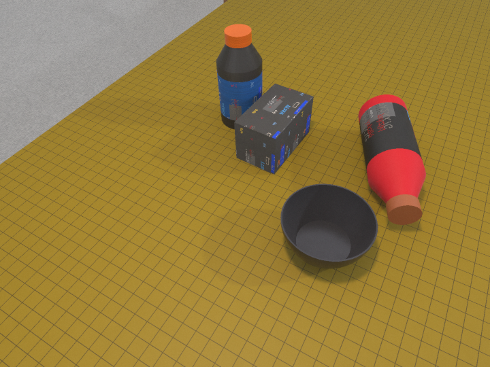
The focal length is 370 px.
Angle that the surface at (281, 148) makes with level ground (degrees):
90 degrees
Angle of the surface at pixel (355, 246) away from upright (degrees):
33 degrees
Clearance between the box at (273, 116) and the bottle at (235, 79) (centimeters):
1.1 cm
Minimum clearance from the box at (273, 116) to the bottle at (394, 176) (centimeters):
5.7 cm
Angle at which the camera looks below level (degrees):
48 degrees
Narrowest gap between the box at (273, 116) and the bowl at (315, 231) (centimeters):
5.9 cm
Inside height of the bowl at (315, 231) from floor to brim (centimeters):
3.7 cm
